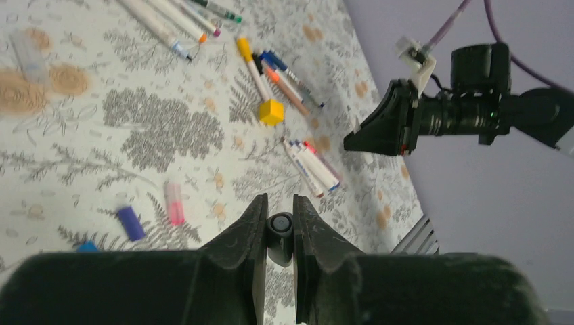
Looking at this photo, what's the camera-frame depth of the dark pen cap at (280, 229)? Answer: 4.5 inches
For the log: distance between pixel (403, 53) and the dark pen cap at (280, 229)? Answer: 13.5 inches
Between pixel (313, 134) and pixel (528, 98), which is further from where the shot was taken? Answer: pixel (313, 134)
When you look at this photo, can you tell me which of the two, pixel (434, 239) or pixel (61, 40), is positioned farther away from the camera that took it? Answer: pixel (434, 239)
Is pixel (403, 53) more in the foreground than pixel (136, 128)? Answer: no
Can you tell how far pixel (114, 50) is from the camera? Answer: 11.5 inches
